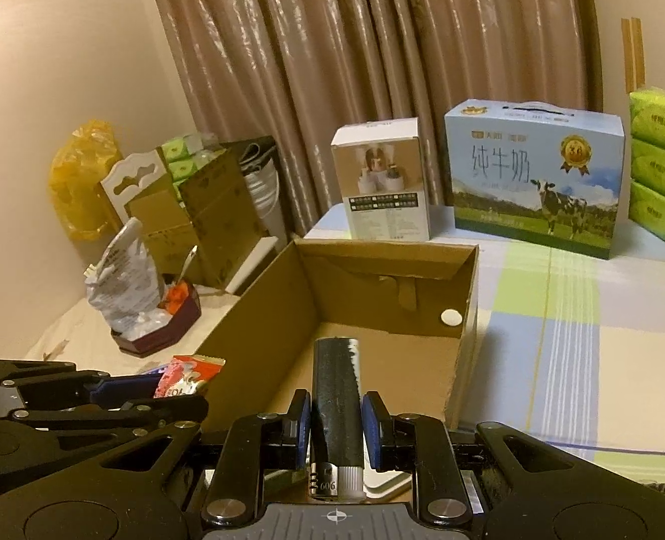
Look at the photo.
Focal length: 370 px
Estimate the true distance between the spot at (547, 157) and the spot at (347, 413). 19.5 in.
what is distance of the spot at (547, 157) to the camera 17.7 in.
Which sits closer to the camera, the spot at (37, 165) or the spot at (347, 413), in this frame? The spot at (347, 413).
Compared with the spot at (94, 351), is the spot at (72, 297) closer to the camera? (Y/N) N.
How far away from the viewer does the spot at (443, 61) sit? 46.7 in.
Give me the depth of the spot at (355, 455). 3.9 in.
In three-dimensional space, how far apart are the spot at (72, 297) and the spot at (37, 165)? 23.3 in.
